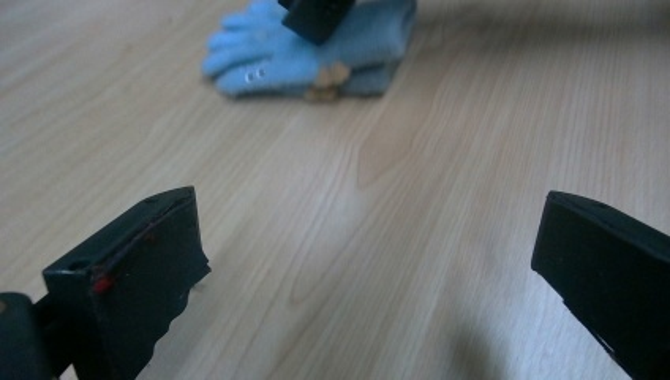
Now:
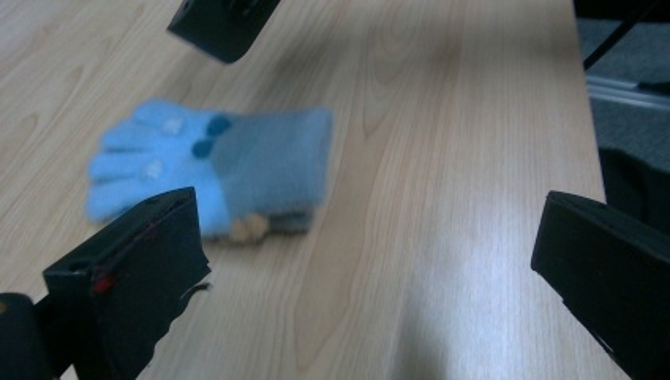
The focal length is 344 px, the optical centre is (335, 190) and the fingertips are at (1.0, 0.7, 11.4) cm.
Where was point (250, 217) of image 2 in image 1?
[335, 65]
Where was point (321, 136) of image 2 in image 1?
[407, 8]
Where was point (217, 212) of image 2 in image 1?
[307, 62]
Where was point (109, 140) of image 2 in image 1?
[227, 21]
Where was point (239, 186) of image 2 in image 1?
[329, 38]
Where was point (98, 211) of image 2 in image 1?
[209, 70]
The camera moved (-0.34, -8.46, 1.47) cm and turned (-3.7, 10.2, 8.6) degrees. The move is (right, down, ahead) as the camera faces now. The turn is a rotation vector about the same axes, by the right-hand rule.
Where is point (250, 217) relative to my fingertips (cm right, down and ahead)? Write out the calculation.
In image 1: (335, 65)
Lens distortion: small
Without the rotation = (335, 65) rotated by (3.7, -10.2, -8.6) degrees = (251, 42)
Disparity in y = 42 − 217 = -175 px
Pixels from centre = 42 − 190 = -148 px
Depth = (focal length × move down − pixels from centre × move ahead) / disparity = (344 × (-8.46) − (-148) × 1.47) / (-175) = (-2910.24 − (-217.56)) / (-175) = -2692.68 / (-175) = 15.4 cm
Right of the camera = (x − centre x) × depth / focal length = (250 − 335) × 15.4 / 344 = -3.8 cm
Down from the camera = (y − centre y) × depth / focal length = (217 − 190) × 15.4 / 344 = 1.2 cm
From the fingertips = (right, down, depth) − fingertips = (-3.8, 1.2, 15.4) − (1.0, 0.7, 11.4) = (-4.8, 0.5, 4.0) cm
Is that point where the fingertips would close? no
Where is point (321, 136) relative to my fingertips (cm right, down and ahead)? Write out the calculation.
In image 1: (407, 8)
Lens distortion: small
Without the rotation = (407, 8) rotated by (3.7, -10.2, -8.6) degrees = (316, -23)
Disparity in y = -23 − 136 = -159 px
Pixels from centre = -23 − 190 = -213 px
Depth = (focal length × move down − pixels from centre × move ahead) / disparity = (344 × (-8.46) − (-213) × 1.47) / (-159) = (-2910.24 − (-313.11)) / (-159) = -2597.13 / (-159) = 16.3 cm
Right of the camera = (x − centre x) × depth / focal length = (321 − 335) × 16.3 / 344 = -0.7 cm
Down from the camera = (y − centre y) × depth / focal length = (136 − 190) × 16.3 / 344 = -2.6 cm
From the fingertips = (right, down, depth) − fingertips = (-0.7, -2.6, 16.3) − (1.0, 0.7, 11.4) = (-1.7, -3.3, 4.9) cm
Is that point where the fingertips would close? no
